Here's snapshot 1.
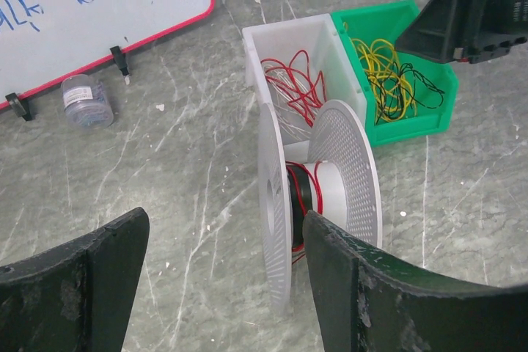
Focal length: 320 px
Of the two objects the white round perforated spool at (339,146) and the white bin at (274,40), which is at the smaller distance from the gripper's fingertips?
the white round perforated spool

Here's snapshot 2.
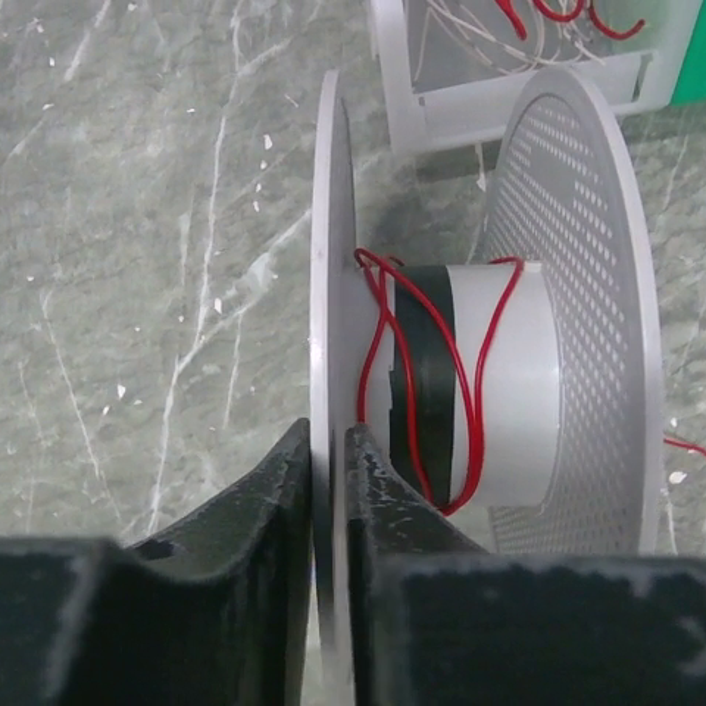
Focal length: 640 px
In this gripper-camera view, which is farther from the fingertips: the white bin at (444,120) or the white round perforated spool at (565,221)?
the white bin

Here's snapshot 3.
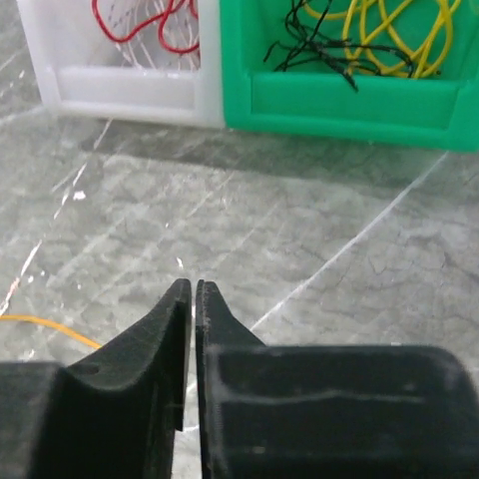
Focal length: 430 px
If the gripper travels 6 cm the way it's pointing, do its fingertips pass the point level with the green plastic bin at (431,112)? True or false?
false

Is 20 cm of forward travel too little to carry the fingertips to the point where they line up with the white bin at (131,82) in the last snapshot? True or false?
false

